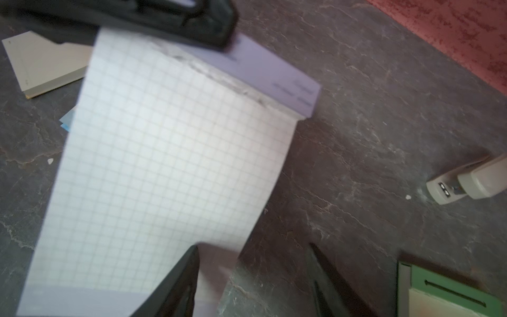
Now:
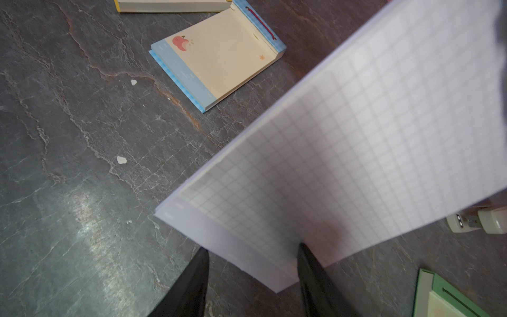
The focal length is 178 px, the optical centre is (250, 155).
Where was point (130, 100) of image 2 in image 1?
[48, 180]
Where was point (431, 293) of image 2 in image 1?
[411, 291]
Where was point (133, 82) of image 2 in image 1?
[50, 160]
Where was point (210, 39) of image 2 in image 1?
hidden
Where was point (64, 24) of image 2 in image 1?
out of view
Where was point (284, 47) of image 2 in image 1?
hidden
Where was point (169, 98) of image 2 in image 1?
hidden
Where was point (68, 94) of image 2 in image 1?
out of view
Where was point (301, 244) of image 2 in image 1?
moved
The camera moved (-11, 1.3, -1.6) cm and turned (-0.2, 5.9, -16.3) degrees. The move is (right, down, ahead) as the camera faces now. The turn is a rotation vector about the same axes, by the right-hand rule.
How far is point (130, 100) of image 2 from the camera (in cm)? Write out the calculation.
In image 1: (48, 180)
Lens distortion: small
With the camera's turn undone = (48, 180) rotated by (0.2, -5.9, 16.3) degrees = (2, 114)
Parallax in x = 2 − 130 = -128 px
Pixels from centre = 2 − 250 = -248 px
Depth = (focal length × move right − pixels from centre × move ahead) / parallax = (178 × (-11) − (-248) × (-1.6)) / (-128) = (-1958 − 396.8) / (-128) = -2354.8 / (-128) = 18.4 cm
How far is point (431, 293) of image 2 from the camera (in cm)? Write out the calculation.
In image 1: (411, 291)
Lens distortion: small, but non-square pixels can throw off triangulation
Depth by eye ≈ 20.5 cm
